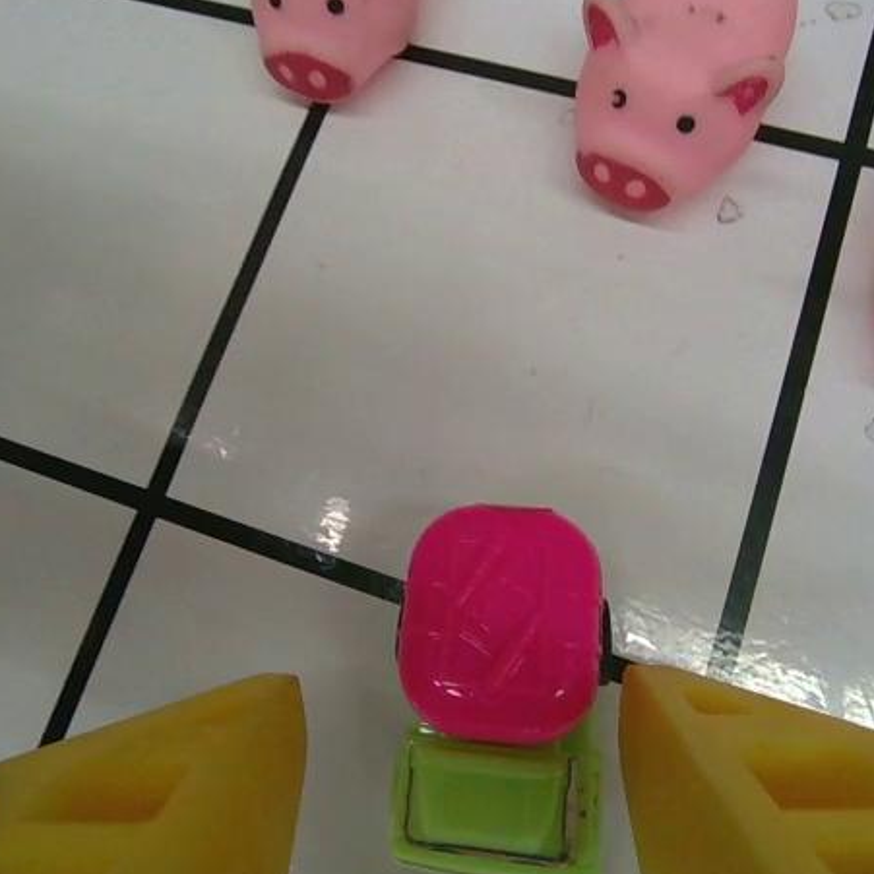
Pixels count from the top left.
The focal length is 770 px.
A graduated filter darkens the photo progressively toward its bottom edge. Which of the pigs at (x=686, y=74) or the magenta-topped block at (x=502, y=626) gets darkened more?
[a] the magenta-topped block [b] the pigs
a

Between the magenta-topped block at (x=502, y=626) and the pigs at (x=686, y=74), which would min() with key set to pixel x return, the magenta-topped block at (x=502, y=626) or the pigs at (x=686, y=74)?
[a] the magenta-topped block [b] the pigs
a

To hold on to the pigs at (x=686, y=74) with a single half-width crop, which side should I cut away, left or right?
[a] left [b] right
a

